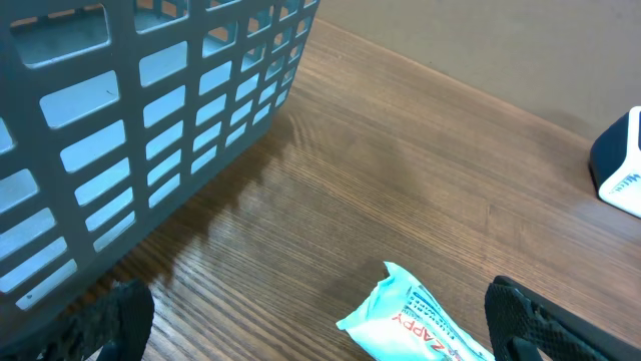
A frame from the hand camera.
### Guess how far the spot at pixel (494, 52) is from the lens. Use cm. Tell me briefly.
The spot at pixel (494, 52) lies at roughly 52 cm from the camera.

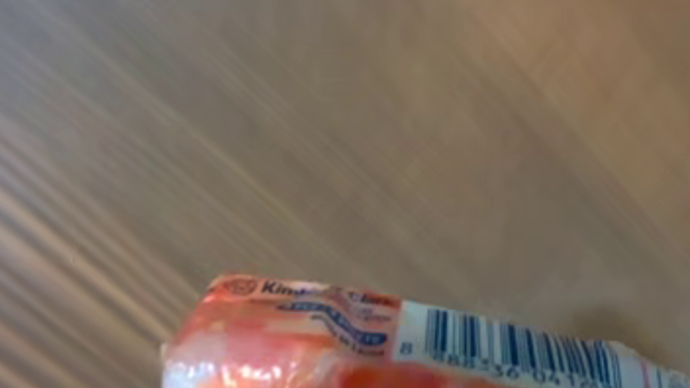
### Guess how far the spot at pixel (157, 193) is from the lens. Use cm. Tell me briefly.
The spot at pixel (157, 193) lies at roughly 22 cm from the camera.

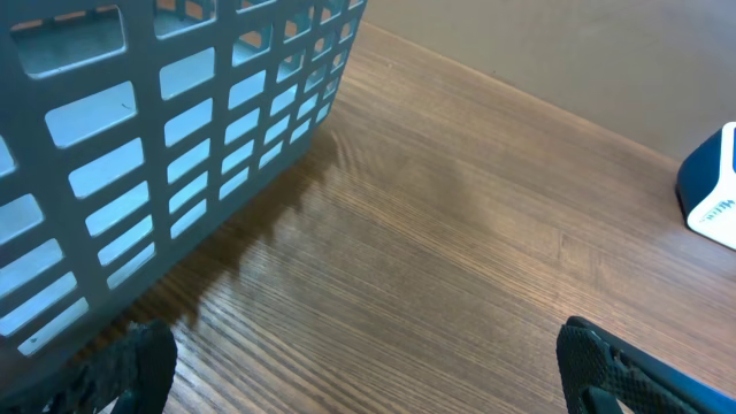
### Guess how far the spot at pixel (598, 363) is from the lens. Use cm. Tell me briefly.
The spot at pixel (598, 363) lies at roughly 8 cm from the camera.

